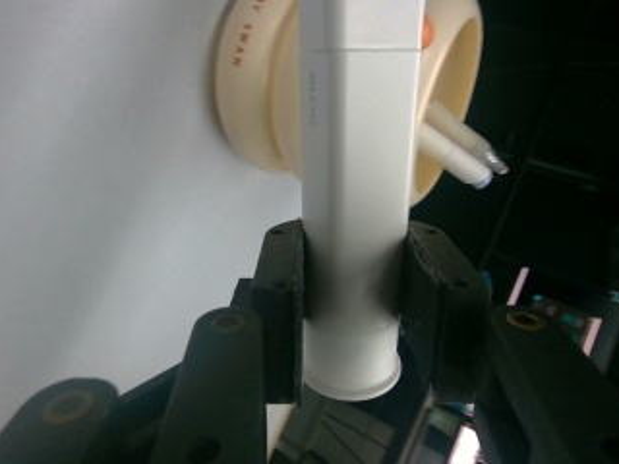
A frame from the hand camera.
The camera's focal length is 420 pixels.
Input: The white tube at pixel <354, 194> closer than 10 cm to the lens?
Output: yes
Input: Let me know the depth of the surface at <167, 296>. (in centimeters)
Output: 21.9 cm
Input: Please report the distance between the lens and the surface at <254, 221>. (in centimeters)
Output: 26.6 cm
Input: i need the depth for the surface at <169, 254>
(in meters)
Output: 0.209 m
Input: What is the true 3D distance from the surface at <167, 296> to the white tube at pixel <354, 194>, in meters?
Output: 0.169 m
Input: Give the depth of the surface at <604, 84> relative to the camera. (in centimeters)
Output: 154.3 cm
